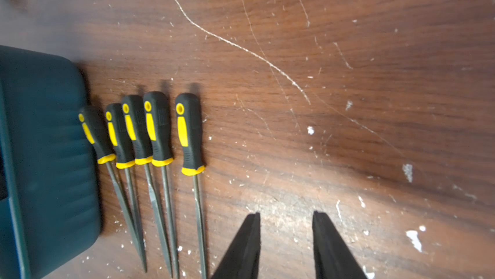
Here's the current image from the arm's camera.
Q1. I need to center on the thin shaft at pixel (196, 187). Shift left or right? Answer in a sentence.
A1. The thin shaft at pixel (196, 187) is positioned to the gripper's left.

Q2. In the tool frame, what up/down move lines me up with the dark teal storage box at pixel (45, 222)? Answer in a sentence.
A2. The TCP, moving up or down in gripper coordinates to center on the dark teal storage box at pixel (45, 222), needs to go 3.6 inches down.

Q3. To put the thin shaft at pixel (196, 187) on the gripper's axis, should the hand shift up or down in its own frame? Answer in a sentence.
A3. In the gripper's own frame, the vertical direction toward the thin shaft at pixel (196, 187) is down.

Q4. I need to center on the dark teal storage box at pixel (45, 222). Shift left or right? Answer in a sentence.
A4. The dark teal storage box at pixel (45, 222) is positioned to the gripper's left.

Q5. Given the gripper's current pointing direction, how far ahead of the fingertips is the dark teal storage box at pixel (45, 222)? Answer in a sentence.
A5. Along where the gripper points, the separation between its tips and the dark teal storage box at pixel (45, 222) is 2.6 inches.

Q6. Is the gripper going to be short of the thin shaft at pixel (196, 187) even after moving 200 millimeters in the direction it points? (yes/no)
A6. No.

